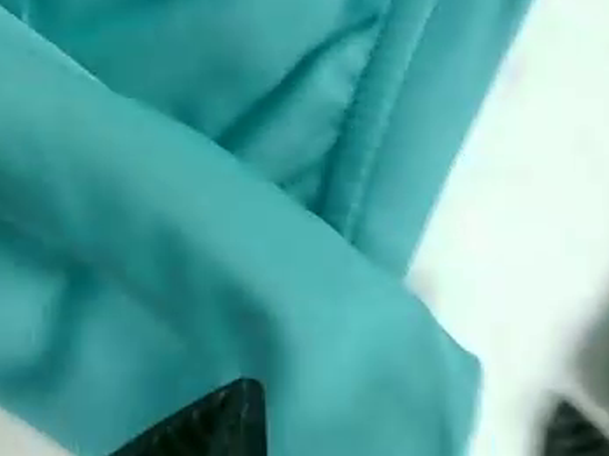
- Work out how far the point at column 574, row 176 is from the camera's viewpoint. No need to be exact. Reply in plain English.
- The point at column 574, row 176 has a depth from the camera of 18cm.
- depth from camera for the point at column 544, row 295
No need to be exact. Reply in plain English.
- From the viewpoint of this photo, the point at column 544, row 295 is 18cm away.
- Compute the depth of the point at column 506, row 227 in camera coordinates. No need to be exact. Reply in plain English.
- The camera depth at the point at column 506, row 227 is 18cm.
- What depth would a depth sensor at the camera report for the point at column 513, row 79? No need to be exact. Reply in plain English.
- The distance between the lens and the point at column 513, row 79 is 17cm.
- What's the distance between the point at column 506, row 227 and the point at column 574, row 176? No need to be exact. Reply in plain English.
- Straight-line distance, the point at column 506, row 227 to the point at column 574, row 176: 2cm.
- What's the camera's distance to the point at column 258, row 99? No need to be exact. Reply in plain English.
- The z-distance from the camera to the point at column 258, row 99 is 16cm.
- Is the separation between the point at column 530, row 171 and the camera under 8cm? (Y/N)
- N
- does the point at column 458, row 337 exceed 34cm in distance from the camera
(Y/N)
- N
